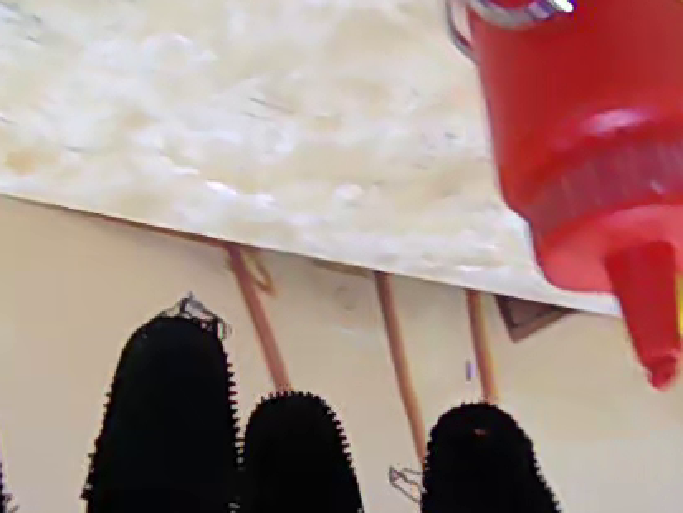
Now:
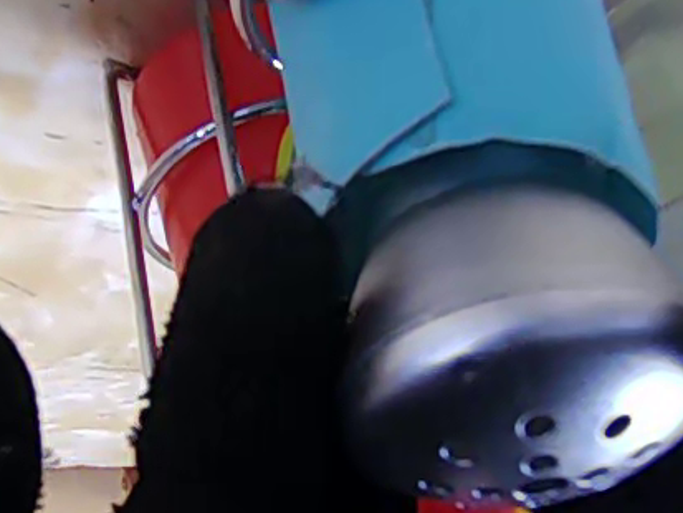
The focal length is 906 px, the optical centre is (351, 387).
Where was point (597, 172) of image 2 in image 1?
moved
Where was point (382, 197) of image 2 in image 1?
moved
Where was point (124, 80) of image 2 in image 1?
out of view
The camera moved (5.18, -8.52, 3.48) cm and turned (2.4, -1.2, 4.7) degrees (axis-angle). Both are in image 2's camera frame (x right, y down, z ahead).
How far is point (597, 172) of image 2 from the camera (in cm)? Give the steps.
Same point in image 1: it moved, so can't triangulate
Estimated depth ~ 9.8 cm
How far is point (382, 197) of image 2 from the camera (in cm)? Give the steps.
Same point in image 1: it moved, so can't triangulate
Estimated depth ~ 10.3 cm
